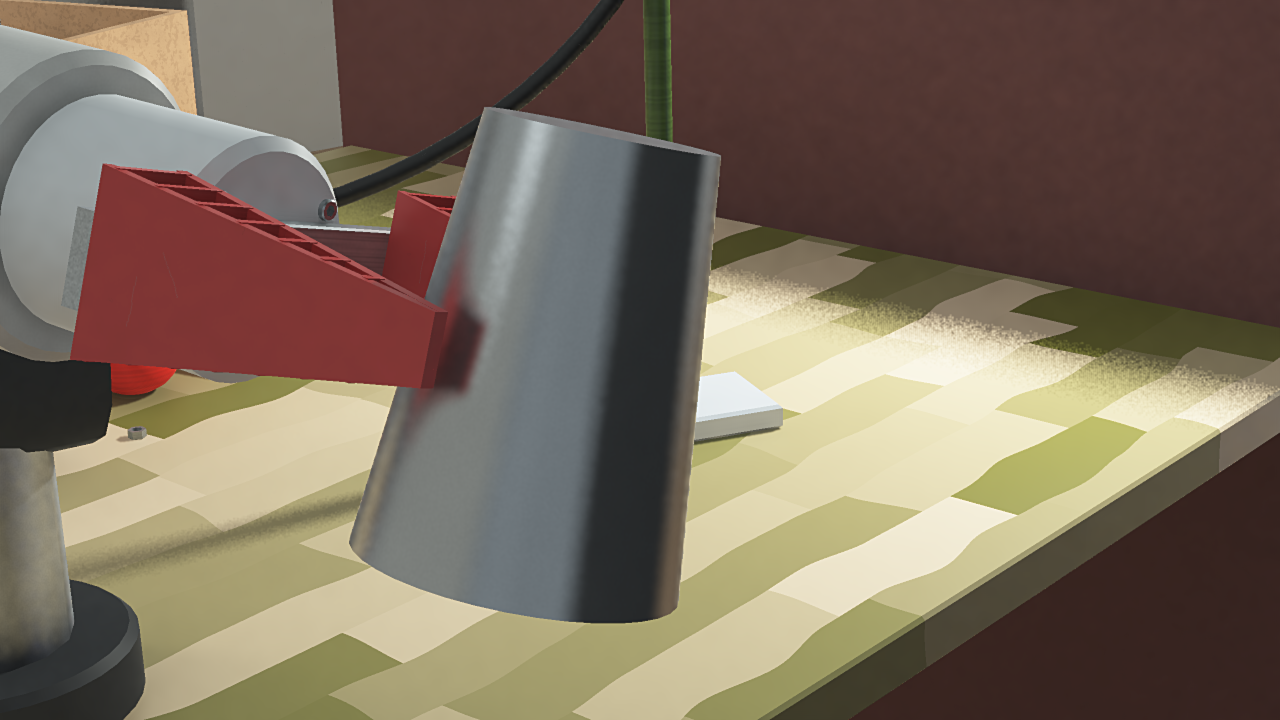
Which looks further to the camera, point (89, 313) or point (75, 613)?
point (75, 613)

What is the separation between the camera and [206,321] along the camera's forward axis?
391mm

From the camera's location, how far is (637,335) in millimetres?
383

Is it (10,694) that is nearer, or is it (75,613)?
(10,694)

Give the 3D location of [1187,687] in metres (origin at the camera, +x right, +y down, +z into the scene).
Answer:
(0.401, 0.240, 1.516)

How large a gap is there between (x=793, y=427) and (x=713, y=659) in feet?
0.990

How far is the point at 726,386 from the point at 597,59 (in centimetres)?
54.8

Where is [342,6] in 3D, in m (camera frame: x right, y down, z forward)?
(-0.277, -0.329, 1.928)

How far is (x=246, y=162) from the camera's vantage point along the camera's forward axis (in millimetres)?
437

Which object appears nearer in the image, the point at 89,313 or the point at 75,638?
the point at 89,313

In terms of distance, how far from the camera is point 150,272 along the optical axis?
394 mm

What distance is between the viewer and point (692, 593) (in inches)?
40.40

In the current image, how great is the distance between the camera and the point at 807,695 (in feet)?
3.046

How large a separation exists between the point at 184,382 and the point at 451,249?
0.985 metres

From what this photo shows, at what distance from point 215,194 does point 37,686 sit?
52.8 cm

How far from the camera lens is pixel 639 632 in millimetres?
987

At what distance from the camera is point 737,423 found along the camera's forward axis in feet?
4.019

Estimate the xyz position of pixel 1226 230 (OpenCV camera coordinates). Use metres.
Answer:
(0.396, -0.088, 1.399)

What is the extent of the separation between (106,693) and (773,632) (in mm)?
307

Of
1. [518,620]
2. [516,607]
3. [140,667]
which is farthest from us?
[518,620]

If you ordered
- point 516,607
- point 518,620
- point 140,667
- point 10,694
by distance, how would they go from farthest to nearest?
point 518,620 → point 140,667 → point 10,694 → point 516,607

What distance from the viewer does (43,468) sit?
2.910ft

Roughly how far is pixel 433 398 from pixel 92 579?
28.38 inches
